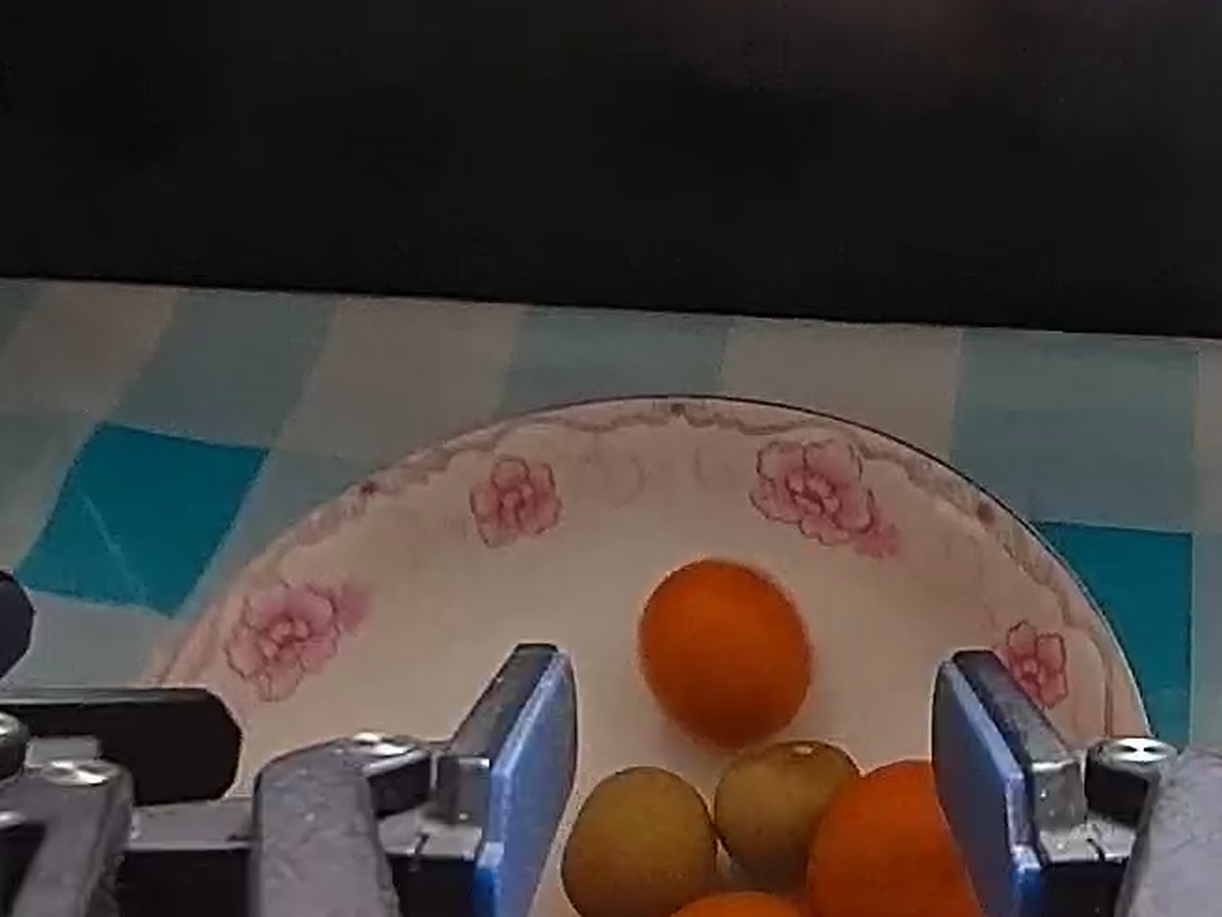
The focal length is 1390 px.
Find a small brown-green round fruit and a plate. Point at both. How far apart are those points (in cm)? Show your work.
Small brown-green round fruit: pixel (767, 810), depth: about 22.5 cm
Plate: pixel (385, 609), depth: about 28.0 cm
Gap across the image: about 8.2 cm
Depth gap = 28.0 - 22.5 = 5.5 cm
Straight-line distance = sqrt(gap across the image^2 + depth gap^2) = sqrt(8.2^2 + 5.5^2) = 9.9 cm
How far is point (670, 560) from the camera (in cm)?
28.8
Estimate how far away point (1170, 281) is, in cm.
31.5
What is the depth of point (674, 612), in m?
0.248
